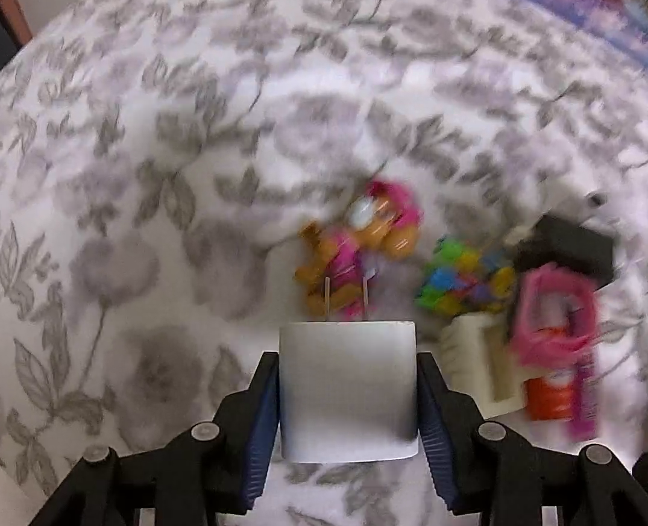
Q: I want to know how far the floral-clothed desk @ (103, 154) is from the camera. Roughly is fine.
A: Around 0.24 metres.
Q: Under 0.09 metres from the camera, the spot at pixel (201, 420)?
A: Nope.
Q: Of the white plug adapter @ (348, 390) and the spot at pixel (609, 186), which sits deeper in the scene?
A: The spot at pixel (609, 186), by depth.
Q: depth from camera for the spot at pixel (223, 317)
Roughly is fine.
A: Maybe 0.19 metres.
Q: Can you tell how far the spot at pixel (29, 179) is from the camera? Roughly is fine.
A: About 0.23 metres.
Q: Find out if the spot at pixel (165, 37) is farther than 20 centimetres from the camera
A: Yep.
